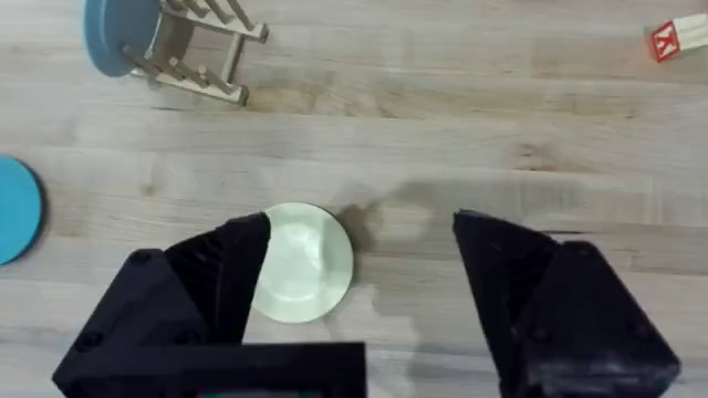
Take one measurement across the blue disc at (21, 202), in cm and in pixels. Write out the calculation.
Actual size ~ 9.0 cm
Opposite edges: (21, 164), (21, 253)
Size in the image = 253 - 164 = 89 px
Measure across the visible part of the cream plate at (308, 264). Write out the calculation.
Actual size ~ 11.1 cm
Opposite edges: (297, 321), (314, 207)
Size in the image = sqrt((314 - 297)**2 + (321 - 207)**2) = 115 px
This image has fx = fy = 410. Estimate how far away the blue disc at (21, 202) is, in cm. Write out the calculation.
Depth = focal length * actual size / size in the image = 410 * 9.0 / 89 = 41.5 cm
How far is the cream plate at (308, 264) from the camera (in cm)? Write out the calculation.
Depth = focal length * actual size / size in the image = 410 * 11.1 / 115 = 39.6 cm
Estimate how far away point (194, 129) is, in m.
0.410
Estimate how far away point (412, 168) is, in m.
0.396
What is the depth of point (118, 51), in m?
0.339
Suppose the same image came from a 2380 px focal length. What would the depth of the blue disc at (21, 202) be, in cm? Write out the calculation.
Depth = focal length * actual size / size in the image = 2380 * 9.0 / 89 = 240.7 cm
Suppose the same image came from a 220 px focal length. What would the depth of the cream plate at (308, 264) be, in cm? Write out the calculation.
Depth = focal length * actual size / size in the image = 220 * 11.1 / 115 = 21.2 cm
